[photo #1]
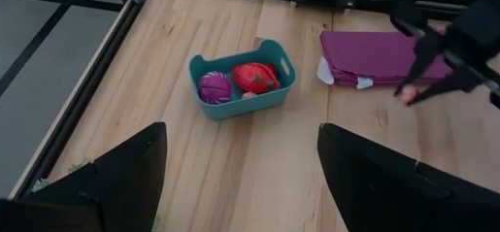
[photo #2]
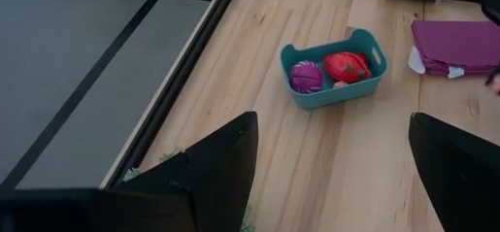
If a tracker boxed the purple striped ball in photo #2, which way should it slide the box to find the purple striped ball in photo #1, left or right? Left
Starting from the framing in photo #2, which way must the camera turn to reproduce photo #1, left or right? Right
